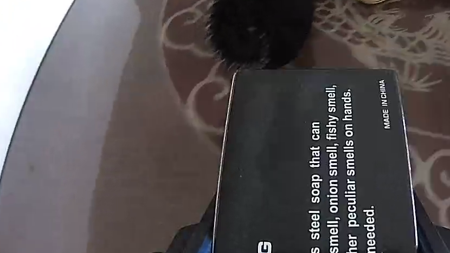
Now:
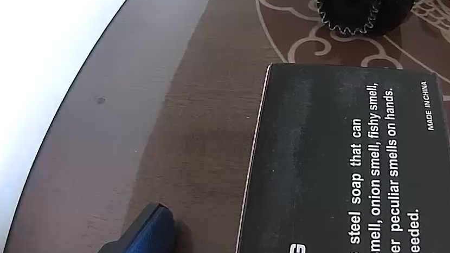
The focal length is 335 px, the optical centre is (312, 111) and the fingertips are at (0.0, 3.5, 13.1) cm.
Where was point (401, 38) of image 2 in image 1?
[313, 59]
